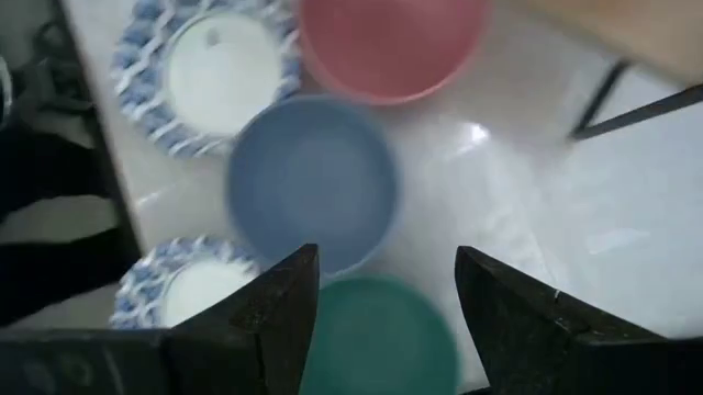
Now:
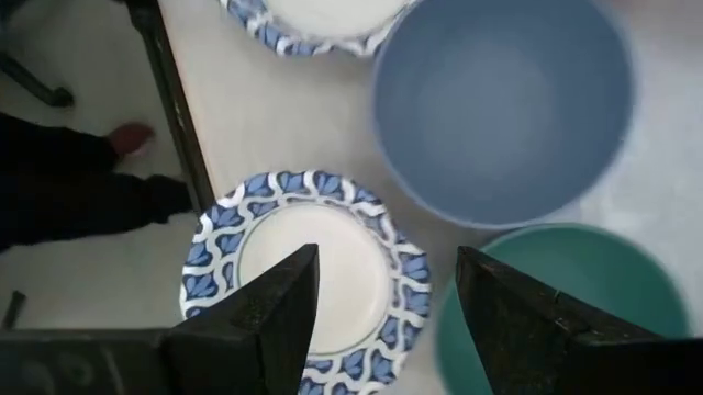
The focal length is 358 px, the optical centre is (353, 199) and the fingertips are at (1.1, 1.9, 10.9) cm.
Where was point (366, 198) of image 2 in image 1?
[241, 255]
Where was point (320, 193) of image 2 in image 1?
[208, 253]
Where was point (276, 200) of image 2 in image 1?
[181, 259]
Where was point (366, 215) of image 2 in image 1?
[241, 269]
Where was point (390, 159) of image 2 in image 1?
[239, 230]
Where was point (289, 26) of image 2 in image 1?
[189, 130]
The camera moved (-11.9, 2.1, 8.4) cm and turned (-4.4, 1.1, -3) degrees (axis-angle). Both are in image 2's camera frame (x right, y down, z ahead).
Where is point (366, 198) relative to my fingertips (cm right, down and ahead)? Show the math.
In image 1: (241, 255)
Lens distortion: small
With the camera's turn undone = (241, 255) rotated by (4.4, -1.1, 3) degrees = (232, 221)
Parallax in x = 232 − 366 = -134 px
Pixels from centre = 232 − 353 = -121 px
Depth = (focal length × move right − pixels from centre × move ahead) ÷ parallax = (358 × (-11.9) − (-121) × 8.4) ÷ (-134) = (-4260.2 − (-1016.4)) ÷ (-134) = -3243.8 ÷ (-134) = 24.2 cm
Right of the camera = (x − centre x) × depth ÷ focal length = (366 − 353) × 24.2 ÷ 358 = 0.9 cm
Down from the camera = (y − centre y) × depth ÷ focal length = (198 − 199) × 24.2 ÷ 358 = -0.1 cm
From the fingertips = (right, down, depth) − fingertips = (0.9, -0.1, 24.2) − (1.1, 1.9, 10.9) = (-0.2, -2.0, 13.3) cm
If I closed now, would that point be between the fingertips? no
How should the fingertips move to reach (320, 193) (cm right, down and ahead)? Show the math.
In image 1: (208, 253)
Lens distortion: small
With the camera's turn undone = (208, 253) rotated by (4.4, -1.1, 3) degrees = (199, 218)
Parallax in x = 199 − 320 = -121 px
Pixels from centre = 199 − 353 = -154 px
Depth = (focal length × move right − pixels from centre × move ahead) ÷ parallax = (358 × (-11.9) − (-154) × 8.4) ÷ (-121) = (-4260.2 − (-1293.6)) ÷ (-121) = -2966.6 ÷ (-121) = 24.5 cm
Right of the camera = (x − centre x) × depth ÷ focal length = (320 − 353) × 24.5 ÷ 358 = -2.3 cm
Down from the camera = (y − centre y) × depth ÷ focal length = (193 − 199) × 24.5 ÷ 358 = -0.4 cm
From the fingertips = (right, down, depth) − fingertips = (-2.3, -0.4, 24.5) − (1.1, 1.9, 10.9) = (-3.4, -2.3, 13.6) cm
If I closed now, would that point be between the fingertips? no
